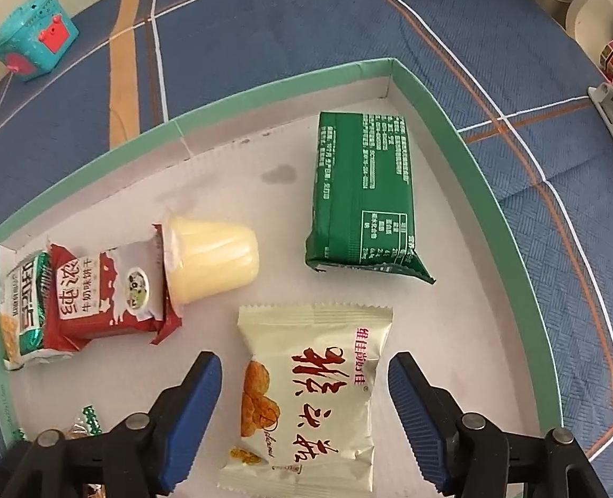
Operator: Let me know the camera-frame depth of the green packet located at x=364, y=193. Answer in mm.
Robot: About 130 millimeters.
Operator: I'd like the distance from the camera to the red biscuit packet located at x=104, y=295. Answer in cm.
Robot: About 12.8 centimeters.
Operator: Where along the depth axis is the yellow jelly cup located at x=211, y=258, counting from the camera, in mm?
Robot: The depth is 123 millimeters.
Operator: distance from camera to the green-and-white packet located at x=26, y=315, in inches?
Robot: Its depth is about 4.9 inches.
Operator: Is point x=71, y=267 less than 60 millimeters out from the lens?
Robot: No.
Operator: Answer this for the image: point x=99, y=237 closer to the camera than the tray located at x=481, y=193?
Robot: No.
